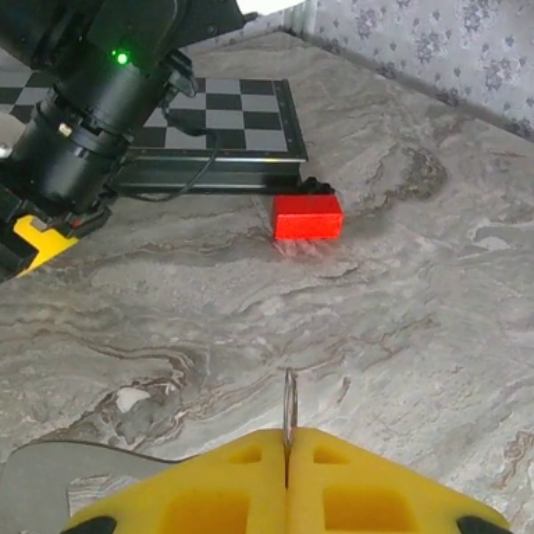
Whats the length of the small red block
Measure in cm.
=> ~6.2 centimeters
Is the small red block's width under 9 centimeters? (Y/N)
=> Y
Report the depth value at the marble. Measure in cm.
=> ~44.4 centimeters
